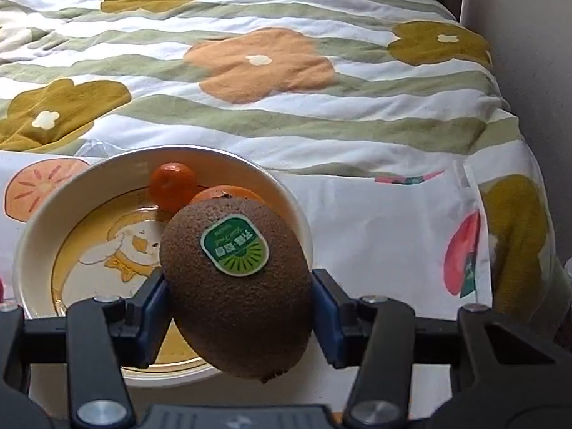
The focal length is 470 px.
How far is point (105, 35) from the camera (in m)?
1.023
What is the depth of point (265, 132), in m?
0.746
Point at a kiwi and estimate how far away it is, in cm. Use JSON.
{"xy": [250, 326], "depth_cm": 11.8}
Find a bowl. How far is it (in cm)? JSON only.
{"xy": [91, 210], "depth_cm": 36.1}
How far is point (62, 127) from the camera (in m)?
0.781
